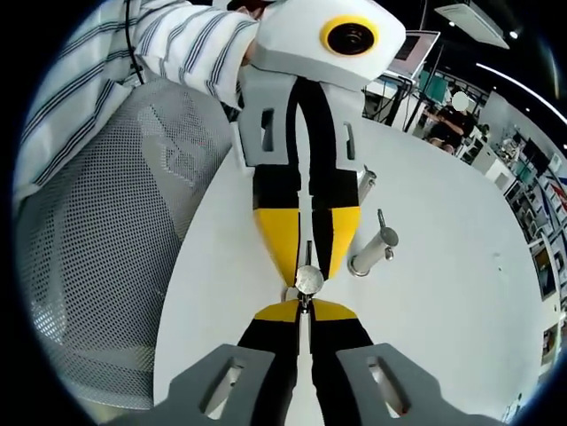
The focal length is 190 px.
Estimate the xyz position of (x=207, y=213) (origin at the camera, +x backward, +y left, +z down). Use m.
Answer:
(-0.206, 0.105, -0.004)

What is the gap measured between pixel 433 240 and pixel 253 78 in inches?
11.87

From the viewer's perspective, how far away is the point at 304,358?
0.422ft

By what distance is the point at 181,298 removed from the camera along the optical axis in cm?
14.2

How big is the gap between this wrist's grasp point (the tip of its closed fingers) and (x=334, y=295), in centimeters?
5.7

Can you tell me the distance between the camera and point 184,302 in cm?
14.1

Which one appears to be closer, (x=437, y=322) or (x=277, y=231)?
(x=277, y=231)

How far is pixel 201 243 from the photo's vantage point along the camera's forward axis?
18.2 centimetres

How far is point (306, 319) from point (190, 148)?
263 millimetres

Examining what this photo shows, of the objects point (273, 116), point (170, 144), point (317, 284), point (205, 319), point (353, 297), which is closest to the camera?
point (273, 116)

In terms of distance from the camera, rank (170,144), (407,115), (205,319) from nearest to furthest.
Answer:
(205,319), (170,144), (407,115)

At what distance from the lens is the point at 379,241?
0.142m

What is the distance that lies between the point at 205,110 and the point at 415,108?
1895 mm

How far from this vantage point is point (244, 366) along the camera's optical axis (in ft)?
0.152

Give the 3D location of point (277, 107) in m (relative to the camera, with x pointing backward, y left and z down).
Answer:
(-0.088, 0.010, -0.058)

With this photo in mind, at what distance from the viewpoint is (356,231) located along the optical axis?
0.221 metres

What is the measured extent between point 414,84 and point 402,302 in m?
0.635

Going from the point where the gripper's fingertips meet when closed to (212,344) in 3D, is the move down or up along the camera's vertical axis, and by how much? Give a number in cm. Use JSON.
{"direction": "down", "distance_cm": 4.9}

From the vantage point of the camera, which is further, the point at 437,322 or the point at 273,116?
the point at 437,322

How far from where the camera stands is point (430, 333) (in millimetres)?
146

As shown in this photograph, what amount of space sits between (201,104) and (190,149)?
8.2 cm

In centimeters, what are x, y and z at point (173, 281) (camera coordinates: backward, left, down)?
(-15.0, 12.3, 6.5)

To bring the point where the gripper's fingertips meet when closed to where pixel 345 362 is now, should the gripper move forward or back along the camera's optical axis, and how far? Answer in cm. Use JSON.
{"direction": "back", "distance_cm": 7.7}

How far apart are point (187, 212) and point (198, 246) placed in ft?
0.253

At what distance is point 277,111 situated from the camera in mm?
88

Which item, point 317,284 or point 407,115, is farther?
point 407,115

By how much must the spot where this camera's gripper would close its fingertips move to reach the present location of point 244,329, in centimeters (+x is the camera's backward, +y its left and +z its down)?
(-1.3, 4.9, 3.6)
